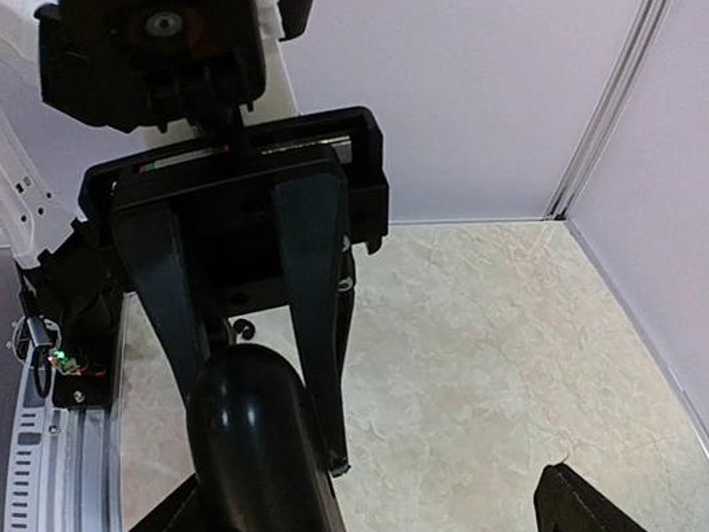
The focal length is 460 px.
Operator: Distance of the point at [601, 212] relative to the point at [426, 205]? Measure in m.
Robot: The estimated distance from the point at [601, 212] to the point at [426, 205] is 0.312 m.
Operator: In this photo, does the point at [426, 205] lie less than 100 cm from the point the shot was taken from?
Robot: Yes.
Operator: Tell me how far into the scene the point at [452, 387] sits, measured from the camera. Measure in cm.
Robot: Looking through the camera, the point at [452, 387] is about 50.3 cm away.
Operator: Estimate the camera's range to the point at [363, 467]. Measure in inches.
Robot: Relative to the camera, the point at [363, 467] sits at a depth of 16.7 in.
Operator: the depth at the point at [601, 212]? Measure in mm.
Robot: The distance between the lens and the point at [601, 212] is 715 mm.
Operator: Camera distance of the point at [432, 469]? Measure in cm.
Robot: The range from the camera to the point at [432, 469] is 43.1 cm.
